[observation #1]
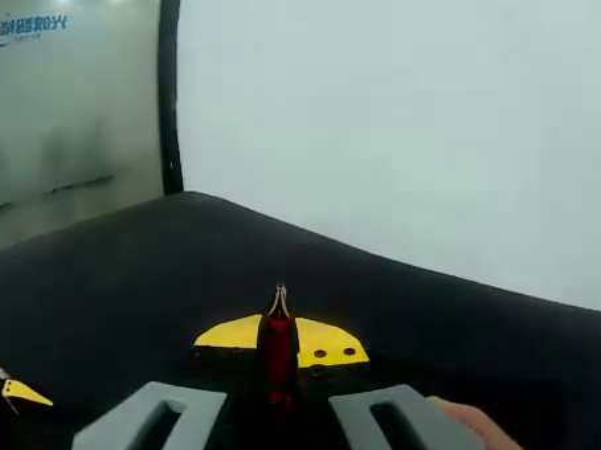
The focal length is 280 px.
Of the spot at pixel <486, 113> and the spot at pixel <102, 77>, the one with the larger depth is the spot at pixel <102, 77>.
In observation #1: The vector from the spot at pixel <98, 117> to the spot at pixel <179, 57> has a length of 12 inches.
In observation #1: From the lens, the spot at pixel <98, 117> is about 23 inches away.
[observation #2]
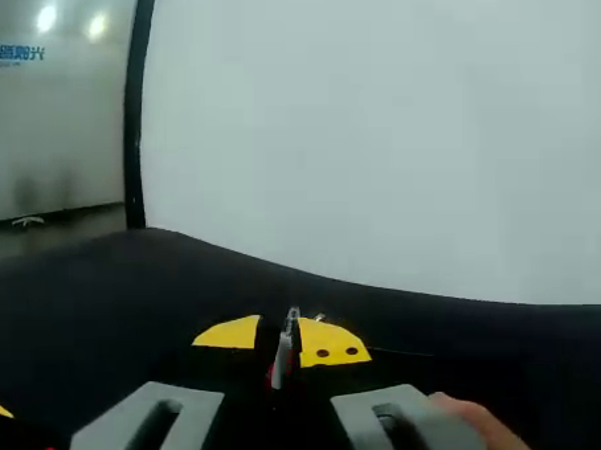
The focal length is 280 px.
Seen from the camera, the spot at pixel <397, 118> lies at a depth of 15 inches.
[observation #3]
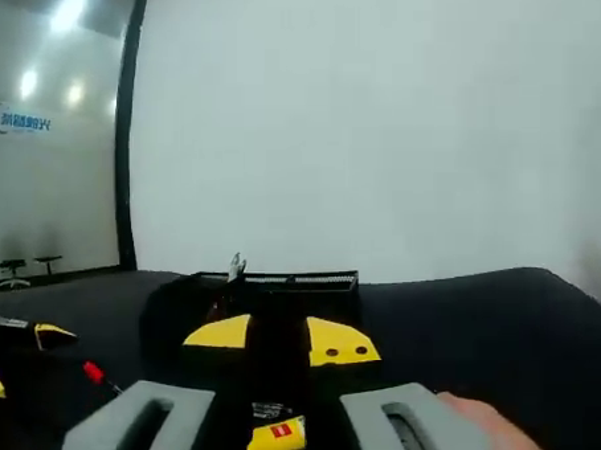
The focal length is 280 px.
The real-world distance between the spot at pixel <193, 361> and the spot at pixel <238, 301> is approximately 10 inches.
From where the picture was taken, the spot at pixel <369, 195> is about 23 inches away.
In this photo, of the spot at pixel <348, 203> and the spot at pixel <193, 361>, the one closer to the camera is the spot at pixel <193, 361>.
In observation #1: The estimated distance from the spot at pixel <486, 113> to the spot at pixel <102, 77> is 34 inches.
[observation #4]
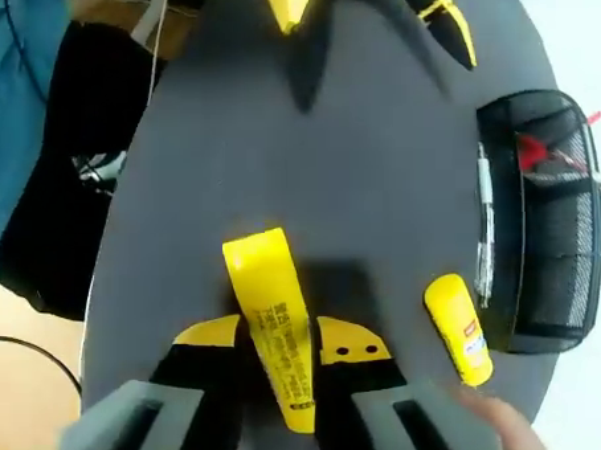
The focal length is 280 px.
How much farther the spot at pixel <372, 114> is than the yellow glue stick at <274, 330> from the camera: 2 inches.
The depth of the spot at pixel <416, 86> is 8 inches.
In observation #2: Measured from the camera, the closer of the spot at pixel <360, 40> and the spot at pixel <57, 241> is the spot at pixel <360, 40>.
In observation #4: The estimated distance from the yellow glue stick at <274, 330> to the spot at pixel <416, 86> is 8 inches.
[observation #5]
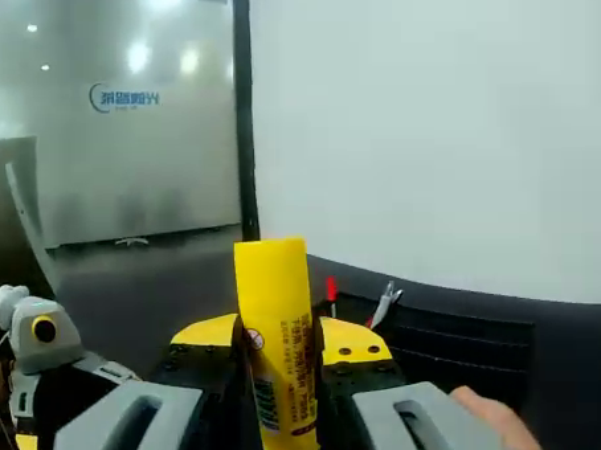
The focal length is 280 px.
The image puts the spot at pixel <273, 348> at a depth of 4 inches.
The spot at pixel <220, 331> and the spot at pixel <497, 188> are 20 inches apart.
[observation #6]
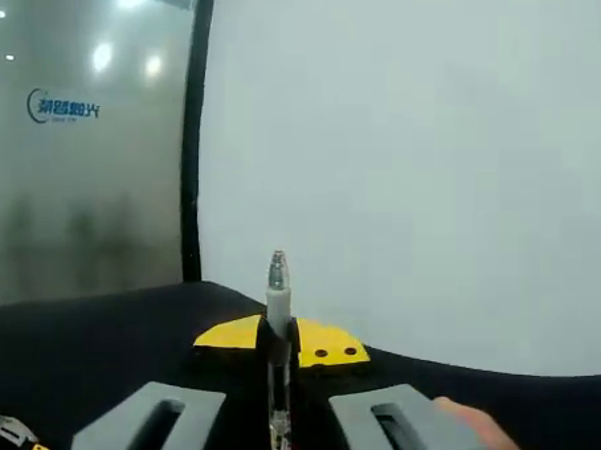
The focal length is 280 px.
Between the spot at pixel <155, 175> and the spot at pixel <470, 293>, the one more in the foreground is the spot at pixel <470, 293>.
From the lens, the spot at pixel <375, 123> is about 18 inches away.
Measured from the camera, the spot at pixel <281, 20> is 22 inches away.
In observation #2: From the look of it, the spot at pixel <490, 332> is 12 inches from the camera.
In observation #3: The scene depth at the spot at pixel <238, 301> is 12 inches.
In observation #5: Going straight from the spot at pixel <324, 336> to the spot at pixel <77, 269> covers 37 inches.
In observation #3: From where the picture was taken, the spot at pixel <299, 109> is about 25 inches away.
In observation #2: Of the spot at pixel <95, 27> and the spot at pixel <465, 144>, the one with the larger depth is the spot at pixel <95, 27>.
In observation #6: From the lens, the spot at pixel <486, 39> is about 12 inches away.
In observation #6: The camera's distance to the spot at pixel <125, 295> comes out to 26 inches.
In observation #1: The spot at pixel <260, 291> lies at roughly 15 inches from the camera.
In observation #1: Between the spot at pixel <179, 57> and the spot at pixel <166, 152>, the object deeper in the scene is the spot at pixel <166, 152>.
